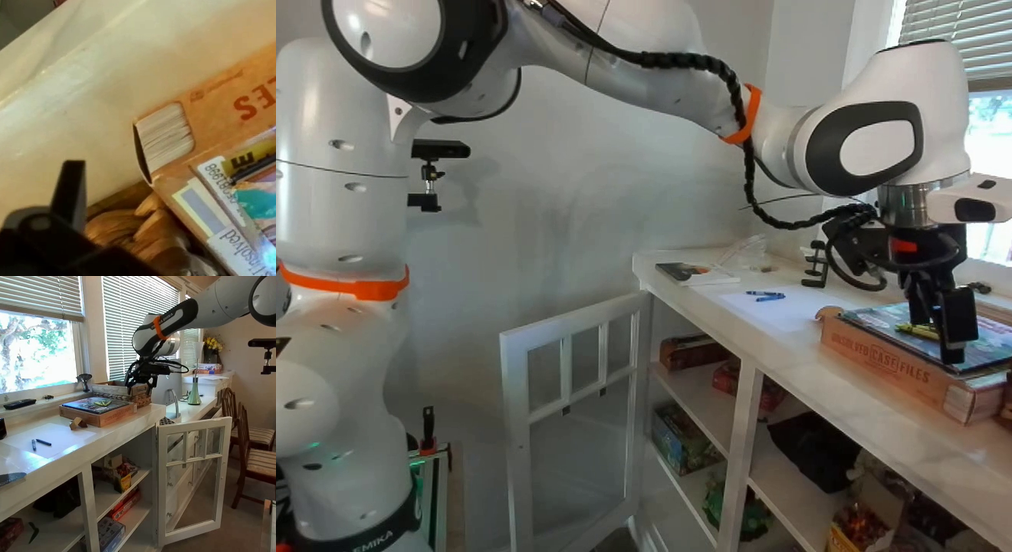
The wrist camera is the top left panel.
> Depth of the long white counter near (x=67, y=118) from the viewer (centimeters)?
26.4cm from the camera.
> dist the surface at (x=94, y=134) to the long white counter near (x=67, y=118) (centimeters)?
Roughly 1.9cm.
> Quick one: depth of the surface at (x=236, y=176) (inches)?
Estimated at 9.3in.
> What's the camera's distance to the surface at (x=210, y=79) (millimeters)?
I'd say 259mm.
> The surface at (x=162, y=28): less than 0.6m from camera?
Yep
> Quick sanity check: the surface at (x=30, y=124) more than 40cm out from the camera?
Nope
